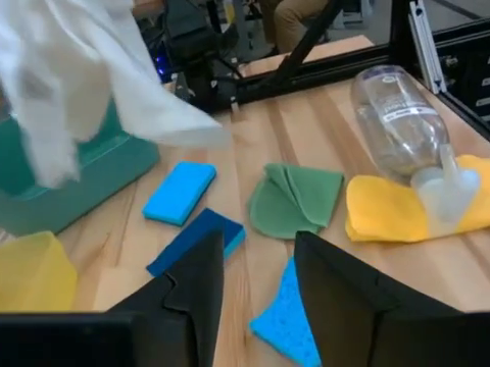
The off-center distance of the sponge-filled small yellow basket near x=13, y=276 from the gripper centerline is 27.9 cm left.
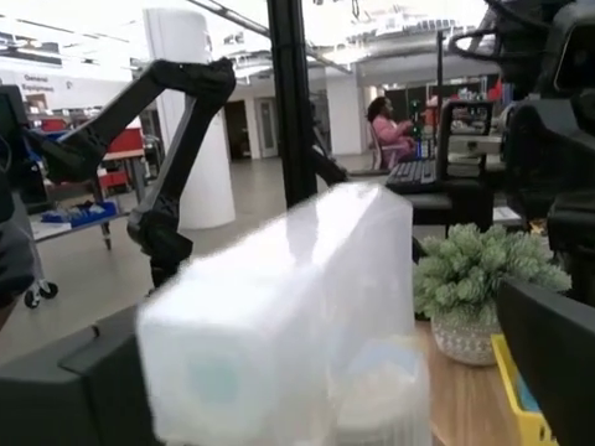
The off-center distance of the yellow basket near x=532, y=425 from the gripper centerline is 14.1 cm right.
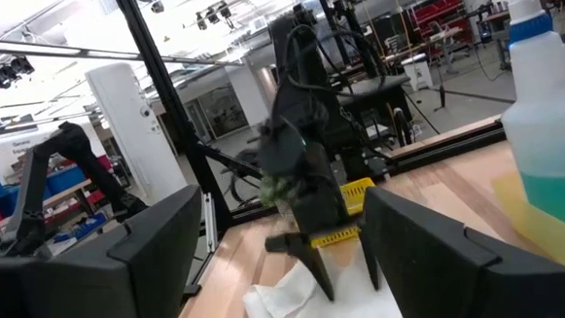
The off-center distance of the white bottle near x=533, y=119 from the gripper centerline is 27.6 cm right.
